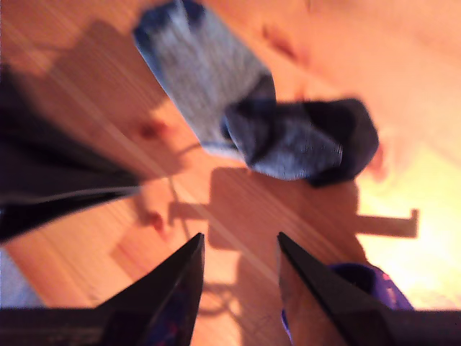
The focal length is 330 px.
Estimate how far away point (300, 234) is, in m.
0.251
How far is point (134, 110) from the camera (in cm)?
31.0
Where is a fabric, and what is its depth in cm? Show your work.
Pixel: (218, 84)
Edge pixels: (216, 154), (267, 69)
Size in the image = √((267 - 216)² + (154 - 69)²) = 99 px
Physical size ≈ 8.1 cm
Distance = focal length × physical size / size in the image = 330 × 8.1 / 99 = 27.0 cm
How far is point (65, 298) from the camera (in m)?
0.315
